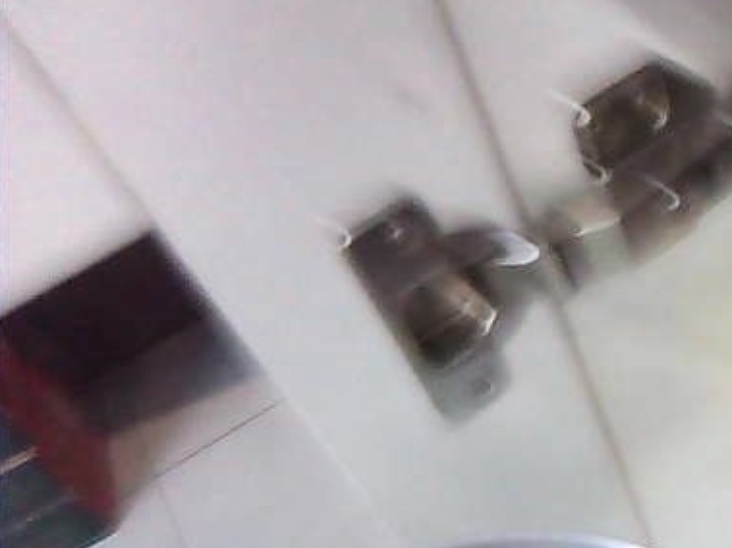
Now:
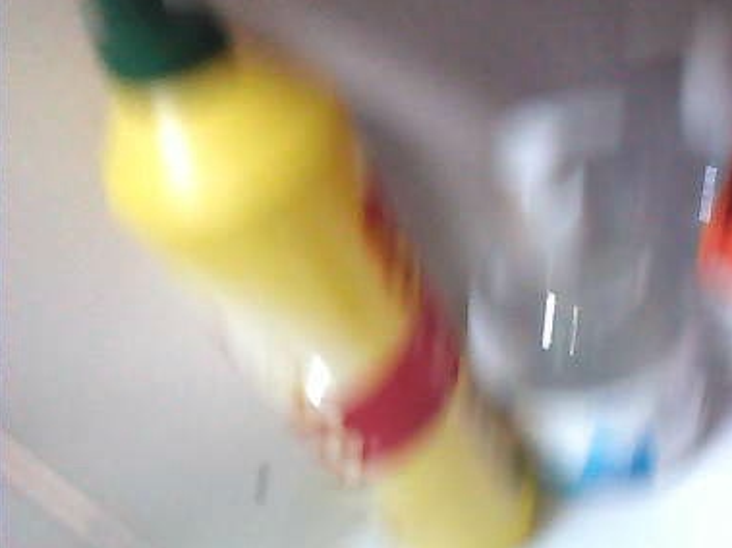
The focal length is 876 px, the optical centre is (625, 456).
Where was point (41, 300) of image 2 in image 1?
[715, 463]
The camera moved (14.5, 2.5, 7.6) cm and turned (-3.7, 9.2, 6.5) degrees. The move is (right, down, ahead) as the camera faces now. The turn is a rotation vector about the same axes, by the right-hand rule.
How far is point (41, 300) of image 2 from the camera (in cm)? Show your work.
Same point in image 1: (715, 463)
Lens distortion: small
Corrected for the turn = (715, 463) rotated by (3.7, -9.2, -6.5) degrees = (571, 404)
Parallax in x = 571 − 41 = 530 px
Pixels from centre = 571 − 625 = -54 px
Depth = (focal length × move right − pixels from centre × move ahead) / parallax = (876 × 14.5 − (-54) × 7.6) / 530 = (12702 − (-410.4)) / 530 = 13112.4 / 530 = 24.7 cm
